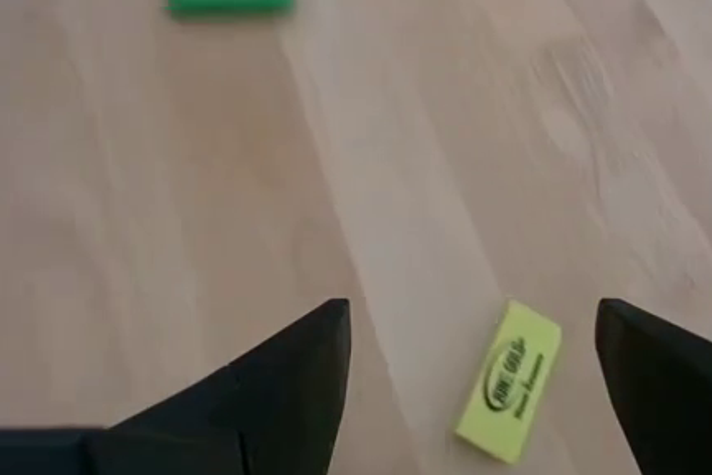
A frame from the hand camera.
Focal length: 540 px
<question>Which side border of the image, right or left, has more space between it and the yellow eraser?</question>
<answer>Left.</answer>
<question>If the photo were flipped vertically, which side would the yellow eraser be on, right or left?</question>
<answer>Right.</answer>
